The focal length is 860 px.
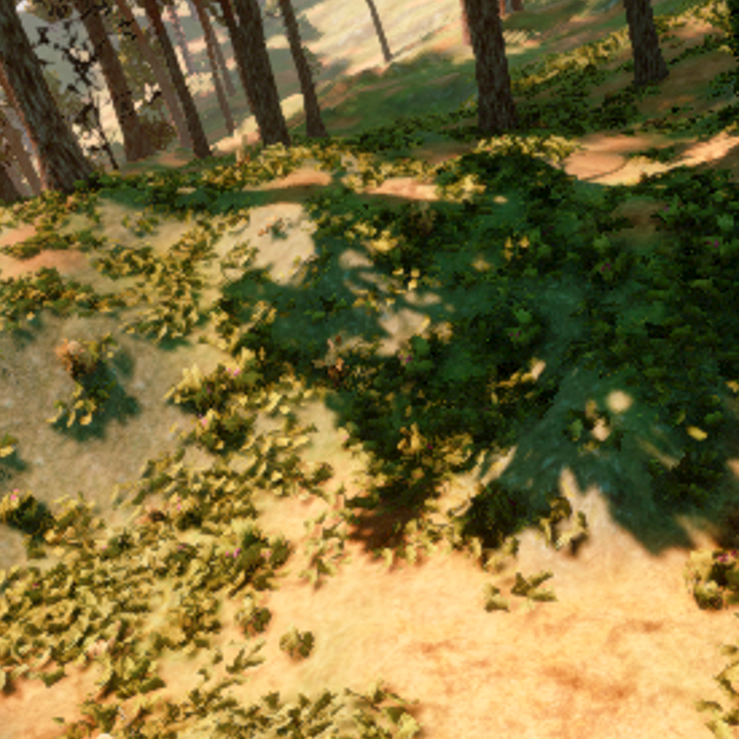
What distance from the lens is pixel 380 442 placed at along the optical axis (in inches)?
485

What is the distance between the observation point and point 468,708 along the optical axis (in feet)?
26.1

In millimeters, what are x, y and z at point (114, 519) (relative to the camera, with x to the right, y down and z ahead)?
(-3727, 2133, 12675)

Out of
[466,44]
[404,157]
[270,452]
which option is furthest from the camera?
[466,44]

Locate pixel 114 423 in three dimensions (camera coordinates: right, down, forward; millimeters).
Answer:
(-3998, 784, 13476)

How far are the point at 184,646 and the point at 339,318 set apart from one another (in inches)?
224

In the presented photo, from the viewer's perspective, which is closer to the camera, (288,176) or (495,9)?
(288,176)

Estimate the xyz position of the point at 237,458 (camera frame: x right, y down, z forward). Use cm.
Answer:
(-196, 125, 1282)

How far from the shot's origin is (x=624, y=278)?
38.1 feet

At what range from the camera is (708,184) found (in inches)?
543

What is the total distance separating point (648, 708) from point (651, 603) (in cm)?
120

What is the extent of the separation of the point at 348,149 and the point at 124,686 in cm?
1337

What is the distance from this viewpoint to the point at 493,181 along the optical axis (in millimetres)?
14800

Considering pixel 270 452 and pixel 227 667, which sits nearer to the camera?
pixel 227 667

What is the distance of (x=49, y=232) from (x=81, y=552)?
7.26m

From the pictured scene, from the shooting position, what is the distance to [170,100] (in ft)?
223

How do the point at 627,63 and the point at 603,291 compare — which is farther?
the point at 627,63

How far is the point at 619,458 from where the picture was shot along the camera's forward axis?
921 centimetres

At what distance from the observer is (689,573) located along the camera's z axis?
27.7 ft

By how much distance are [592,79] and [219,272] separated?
46.7ft

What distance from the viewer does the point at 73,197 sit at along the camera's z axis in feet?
57.4

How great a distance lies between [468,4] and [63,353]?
13.3 metres

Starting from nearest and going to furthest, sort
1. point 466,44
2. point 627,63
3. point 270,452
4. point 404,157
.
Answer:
point 270,452 < point 404,157 < point 627,63 < point 466,44
